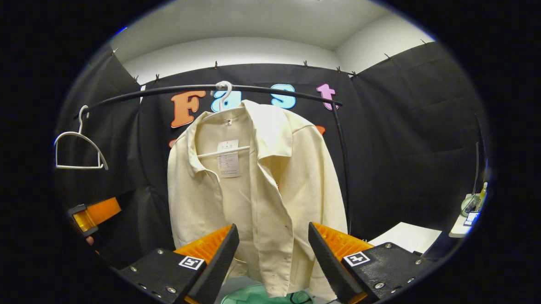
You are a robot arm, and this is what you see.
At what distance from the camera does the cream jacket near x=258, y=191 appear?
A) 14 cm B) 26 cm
B
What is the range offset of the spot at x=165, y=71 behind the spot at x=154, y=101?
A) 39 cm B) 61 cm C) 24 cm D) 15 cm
C
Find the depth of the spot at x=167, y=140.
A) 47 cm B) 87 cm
B
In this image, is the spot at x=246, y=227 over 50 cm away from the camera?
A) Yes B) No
B
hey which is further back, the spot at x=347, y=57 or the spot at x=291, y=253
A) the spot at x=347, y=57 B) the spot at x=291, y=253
A
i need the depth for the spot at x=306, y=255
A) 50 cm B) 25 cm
B
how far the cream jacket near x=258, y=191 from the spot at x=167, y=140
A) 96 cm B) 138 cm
A
